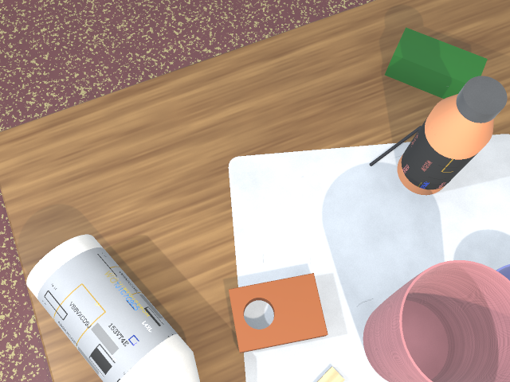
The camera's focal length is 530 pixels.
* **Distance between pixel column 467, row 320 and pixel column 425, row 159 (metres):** 0.129
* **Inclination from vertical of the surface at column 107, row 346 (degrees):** 72
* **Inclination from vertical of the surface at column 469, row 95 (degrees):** 90
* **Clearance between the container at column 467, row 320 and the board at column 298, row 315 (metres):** 0.031
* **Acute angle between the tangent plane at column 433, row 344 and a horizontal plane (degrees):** 0
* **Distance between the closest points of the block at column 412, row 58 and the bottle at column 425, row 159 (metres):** 0.058
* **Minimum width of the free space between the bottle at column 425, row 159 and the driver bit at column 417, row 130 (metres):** 0.009
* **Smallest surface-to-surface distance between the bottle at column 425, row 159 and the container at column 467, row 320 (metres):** 0.093
